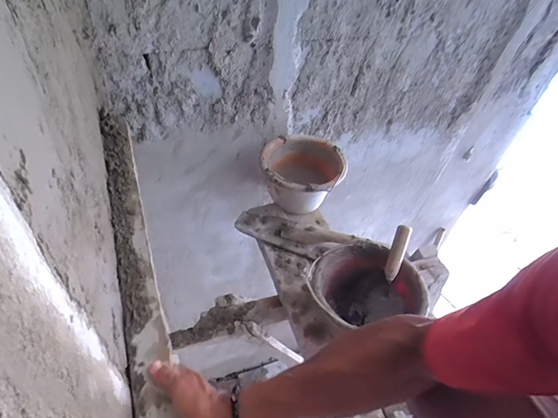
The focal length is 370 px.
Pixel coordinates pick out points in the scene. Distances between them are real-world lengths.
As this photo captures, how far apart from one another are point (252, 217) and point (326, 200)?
23.50 inches

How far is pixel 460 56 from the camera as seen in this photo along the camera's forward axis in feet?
4.494

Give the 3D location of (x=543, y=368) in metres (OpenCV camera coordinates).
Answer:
(0.186, 0.113, 0.261)

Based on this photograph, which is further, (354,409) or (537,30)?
(537,30)

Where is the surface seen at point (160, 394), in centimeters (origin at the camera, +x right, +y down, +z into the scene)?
(-14.5, 22.7, 45.4)

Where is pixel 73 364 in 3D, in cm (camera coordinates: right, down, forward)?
(-14.3, 10.8, 25.7)

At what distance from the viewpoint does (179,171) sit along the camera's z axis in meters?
1.141

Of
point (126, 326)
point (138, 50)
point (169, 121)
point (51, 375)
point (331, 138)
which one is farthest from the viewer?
point (331, 138)

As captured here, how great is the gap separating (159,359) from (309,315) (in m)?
0.523

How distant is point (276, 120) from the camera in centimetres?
117.8

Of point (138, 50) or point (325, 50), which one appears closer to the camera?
point (138, 50)

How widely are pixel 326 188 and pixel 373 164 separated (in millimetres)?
582

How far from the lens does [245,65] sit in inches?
39.87

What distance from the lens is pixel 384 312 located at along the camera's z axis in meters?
0.914

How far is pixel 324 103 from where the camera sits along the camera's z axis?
1231 millimetres

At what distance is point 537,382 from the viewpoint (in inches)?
10.59

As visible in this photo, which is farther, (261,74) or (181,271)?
(181,271)

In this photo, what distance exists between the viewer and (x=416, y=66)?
1320 millimetres

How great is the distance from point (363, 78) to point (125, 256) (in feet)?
3.172

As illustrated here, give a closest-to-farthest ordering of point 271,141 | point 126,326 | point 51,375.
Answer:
point 51,375 → point 126,326 → point 271,141

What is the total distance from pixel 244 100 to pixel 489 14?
1081mm

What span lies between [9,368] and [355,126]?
1307 mm

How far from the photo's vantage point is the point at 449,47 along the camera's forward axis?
4.462ft
